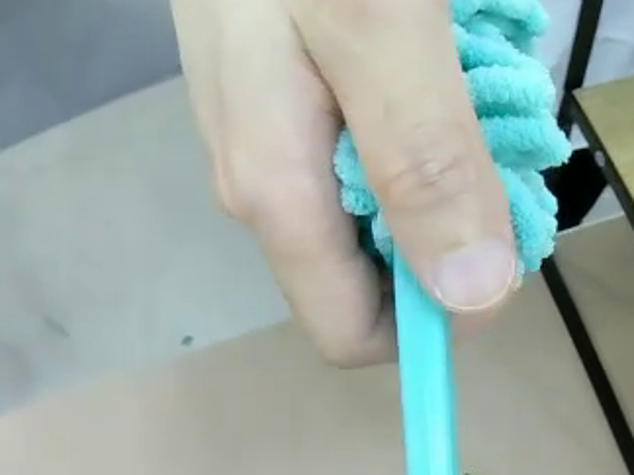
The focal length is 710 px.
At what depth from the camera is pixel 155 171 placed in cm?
168.8

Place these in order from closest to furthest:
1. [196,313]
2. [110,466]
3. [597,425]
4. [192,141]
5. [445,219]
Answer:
1. [445,219]
2. [597,425]
3. [110,466]
4. [196,313]
5. [192,141]

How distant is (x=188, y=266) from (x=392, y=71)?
1.456 m

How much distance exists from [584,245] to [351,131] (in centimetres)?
36.2

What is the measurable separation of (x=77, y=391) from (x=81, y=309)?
3.793ft

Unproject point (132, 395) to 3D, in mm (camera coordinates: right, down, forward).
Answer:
(-123, 102, 451)

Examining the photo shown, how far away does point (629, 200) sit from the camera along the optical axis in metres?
0.283

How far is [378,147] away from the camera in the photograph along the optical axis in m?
0.120

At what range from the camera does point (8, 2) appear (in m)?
2.129

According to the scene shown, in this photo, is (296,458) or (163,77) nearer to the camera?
(296,458)

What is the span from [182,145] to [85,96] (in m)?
0.369

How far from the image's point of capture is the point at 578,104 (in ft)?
1.005

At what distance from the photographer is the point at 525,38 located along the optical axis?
0.484 feet

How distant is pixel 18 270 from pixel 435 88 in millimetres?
1696

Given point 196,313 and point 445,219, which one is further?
point 196,313

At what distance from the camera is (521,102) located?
0.136m

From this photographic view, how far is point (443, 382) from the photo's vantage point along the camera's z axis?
12.7 cm

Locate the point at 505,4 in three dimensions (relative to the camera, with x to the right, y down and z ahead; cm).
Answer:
(3.8, -4.9, 13.9)

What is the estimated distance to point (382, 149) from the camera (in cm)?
11.9

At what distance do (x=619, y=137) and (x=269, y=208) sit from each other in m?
0.216

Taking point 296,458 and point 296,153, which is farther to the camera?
point 296,458

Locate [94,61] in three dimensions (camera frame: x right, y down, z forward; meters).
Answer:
(-0.625, -0.500, 1.899)

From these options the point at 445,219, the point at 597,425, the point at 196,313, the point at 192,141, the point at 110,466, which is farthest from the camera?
the point at 192,141
